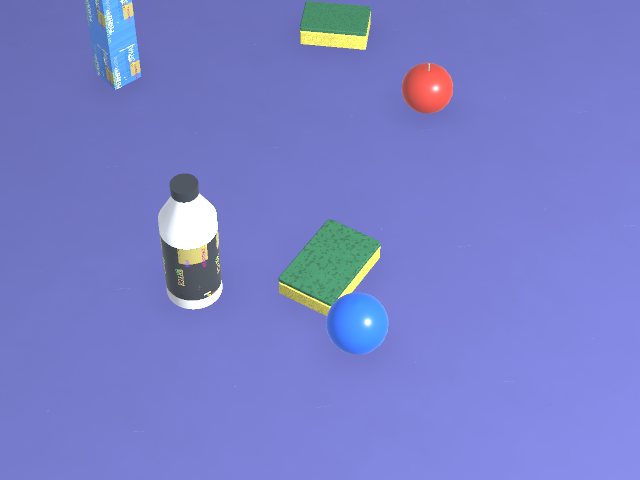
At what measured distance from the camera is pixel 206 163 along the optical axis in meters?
1.78

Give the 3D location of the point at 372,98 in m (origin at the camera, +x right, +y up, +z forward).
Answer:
(0.066, 0.179, 1.853)

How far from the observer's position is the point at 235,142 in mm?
1801

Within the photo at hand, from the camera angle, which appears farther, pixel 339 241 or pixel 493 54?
pixel 493 54

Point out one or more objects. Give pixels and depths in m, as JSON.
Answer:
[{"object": "ball", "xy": [357, 323], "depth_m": 1.533}]

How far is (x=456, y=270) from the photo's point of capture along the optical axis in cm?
166.0

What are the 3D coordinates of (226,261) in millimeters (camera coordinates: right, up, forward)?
(-106, -24, 1670)

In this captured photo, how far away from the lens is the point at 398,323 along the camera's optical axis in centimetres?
160.9

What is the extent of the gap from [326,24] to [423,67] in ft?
0.56

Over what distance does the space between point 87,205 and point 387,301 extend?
0.38 metres

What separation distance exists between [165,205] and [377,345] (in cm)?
26.8

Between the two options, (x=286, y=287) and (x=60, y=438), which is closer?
(x=60, y=438)

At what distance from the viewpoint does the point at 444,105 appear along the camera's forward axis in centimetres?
181.2

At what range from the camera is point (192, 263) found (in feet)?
5.14

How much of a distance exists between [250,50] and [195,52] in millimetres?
72

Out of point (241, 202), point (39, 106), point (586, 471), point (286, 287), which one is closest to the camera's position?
point (586, 471)

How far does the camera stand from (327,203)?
1.73m

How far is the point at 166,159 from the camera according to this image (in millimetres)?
1781
